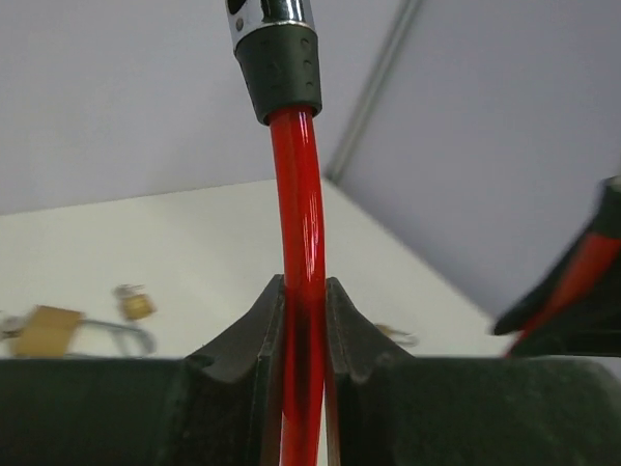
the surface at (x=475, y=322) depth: 0.713 m
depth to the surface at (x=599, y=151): 0.617 m
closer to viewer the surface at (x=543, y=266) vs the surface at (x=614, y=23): the surface at (x=614, y=23)
